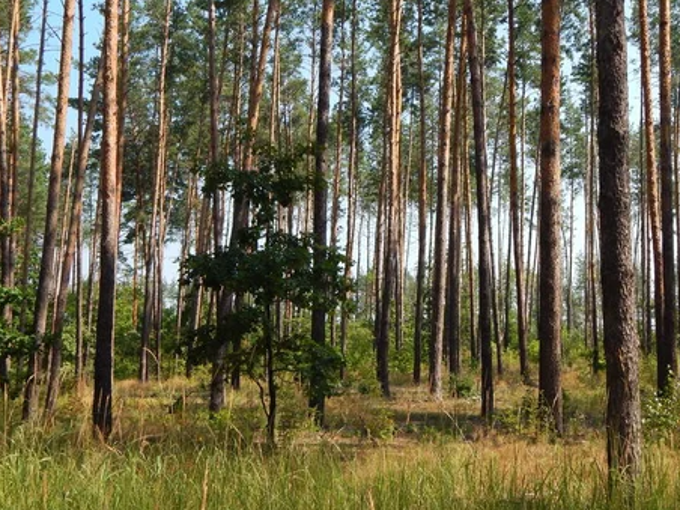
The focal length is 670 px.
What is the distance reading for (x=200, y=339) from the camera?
842 cm

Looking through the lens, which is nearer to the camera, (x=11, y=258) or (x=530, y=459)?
(x=530, y=459)

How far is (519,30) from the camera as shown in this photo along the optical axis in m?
22.9

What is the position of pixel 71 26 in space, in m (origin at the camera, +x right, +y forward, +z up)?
(-5.53, 14.08, 4.72)

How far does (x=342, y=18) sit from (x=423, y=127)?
24.7 feet

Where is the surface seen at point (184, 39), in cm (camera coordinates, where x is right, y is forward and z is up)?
(-635, 2764, 881)

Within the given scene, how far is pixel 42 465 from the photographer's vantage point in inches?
159

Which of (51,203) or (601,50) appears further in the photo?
(51,203)

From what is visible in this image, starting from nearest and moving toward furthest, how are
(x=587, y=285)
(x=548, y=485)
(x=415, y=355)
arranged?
(x=548, y=485) → (x=415, y=355) → (x=587, y=285)

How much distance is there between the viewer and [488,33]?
26.5m

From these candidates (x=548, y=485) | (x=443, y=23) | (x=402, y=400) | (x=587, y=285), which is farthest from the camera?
(x=587, y=285)

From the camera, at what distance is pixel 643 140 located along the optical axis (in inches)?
1198

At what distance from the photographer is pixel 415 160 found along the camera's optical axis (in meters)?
39.6

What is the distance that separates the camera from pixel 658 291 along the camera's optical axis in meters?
15.6

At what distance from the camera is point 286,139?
111 feet

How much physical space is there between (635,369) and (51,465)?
381 centimetres

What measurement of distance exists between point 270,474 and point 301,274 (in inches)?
189

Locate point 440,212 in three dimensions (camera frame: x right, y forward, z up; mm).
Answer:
(2456, 16350, 1035)

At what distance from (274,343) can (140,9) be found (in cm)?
2137

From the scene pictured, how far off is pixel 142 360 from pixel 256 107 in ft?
48.3

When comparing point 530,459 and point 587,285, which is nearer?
point 530,459

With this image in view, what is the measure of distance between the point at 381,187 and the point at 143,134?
12358 mm

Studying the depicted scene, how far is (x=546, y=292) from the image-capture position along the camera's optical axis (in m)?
9.40
